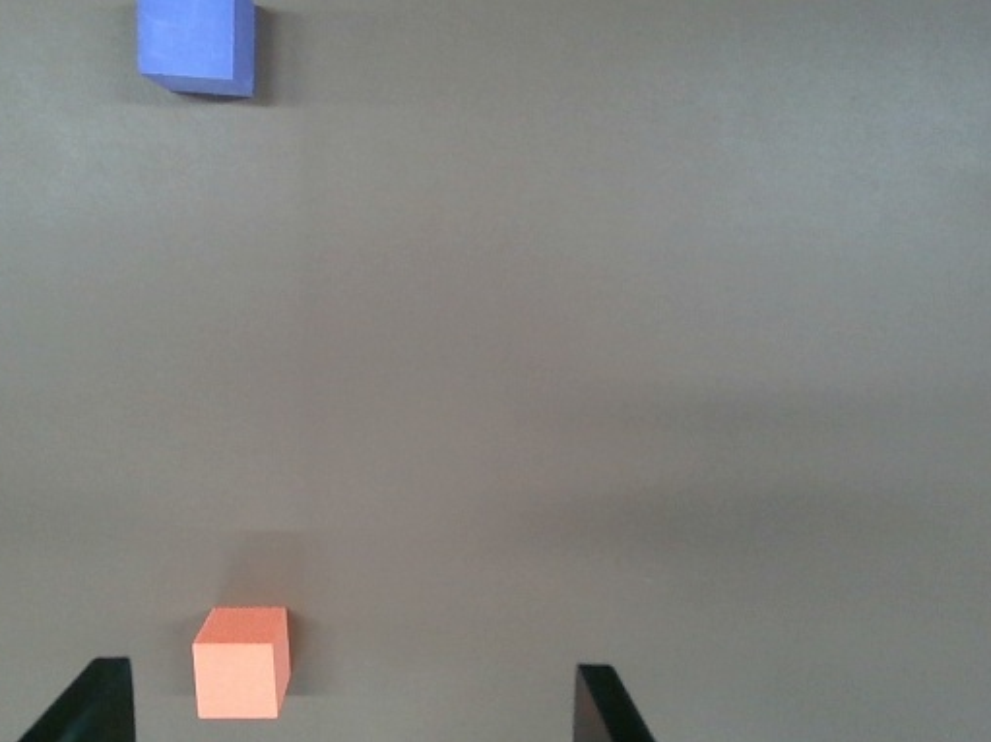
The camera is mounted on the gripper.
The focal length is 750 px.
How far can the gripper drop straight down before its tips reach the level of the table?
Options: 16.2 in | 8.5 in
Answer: 16.2 in
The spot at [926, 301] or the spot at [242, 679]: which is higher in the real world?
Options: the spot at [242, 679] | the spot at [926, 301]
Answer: the spot at [242, 679]
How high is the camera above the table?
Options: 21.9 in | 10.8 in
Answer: 21.9 in
